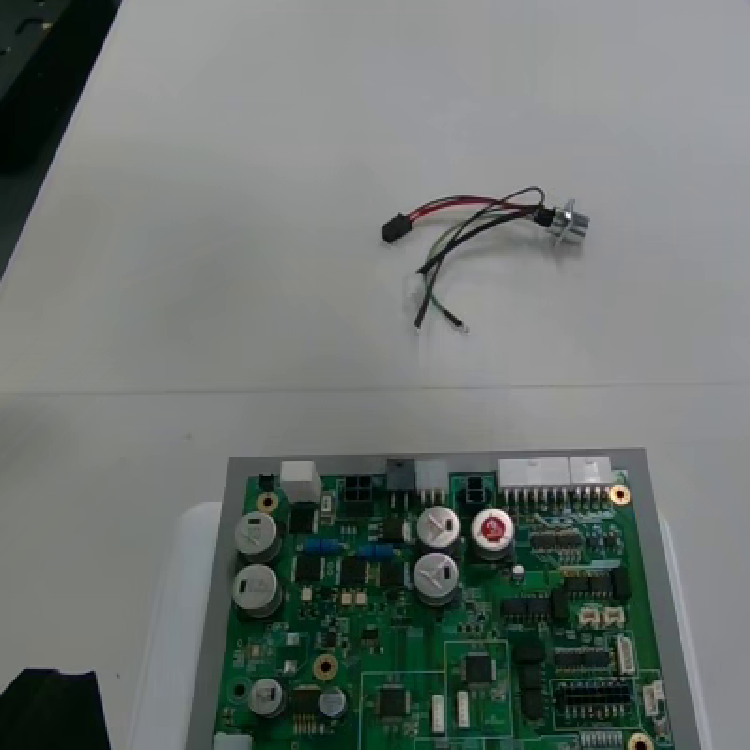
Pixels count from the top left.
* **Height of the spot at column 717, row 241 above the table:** 0.0 inches
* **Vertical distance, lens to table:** 17.8 inches
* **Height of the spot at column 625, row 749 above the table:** 5.5 inches
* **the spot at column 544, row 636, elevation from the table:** 5.6 inches
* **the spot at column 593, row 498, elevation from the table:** 5.7 inches
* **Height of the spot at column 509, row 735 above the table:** 5.5 inches
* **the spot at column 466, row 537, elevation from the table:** 5.7 inches
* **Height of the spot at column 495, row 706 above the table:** 5.5 inches
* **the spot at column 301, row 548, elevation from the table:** 5.7 inches
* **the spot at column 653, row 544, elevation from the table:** 5.6 inches
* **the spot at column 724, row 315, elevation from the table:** 0.0 inches
